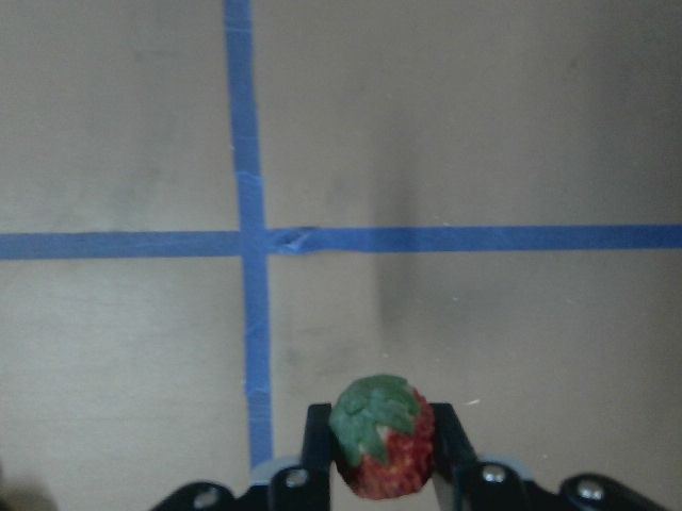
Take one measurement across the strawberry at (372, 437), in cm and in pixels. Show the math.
True size ~ 2.6 cm
Opposite edges: (338, 443), (434, 428)
Size in the image = sqrt((434 - 338)**2 + (443 - 428)**2) = 97 px
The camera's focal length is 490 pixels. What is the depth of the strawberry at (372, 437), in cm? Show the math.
Depth = focal length * true size / size in the image = 490 * 2.6 / 97 = 13.1 cm
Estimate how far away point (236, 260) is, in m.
0.193
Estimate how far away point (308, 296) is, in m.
0.198
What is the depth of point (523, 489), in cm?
10.8
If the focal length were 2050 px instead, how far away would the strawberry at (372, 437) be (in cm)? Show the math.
Depth = focal length * true size / size in the image = 2050 * 2.6 / 97 = 54.9 cm
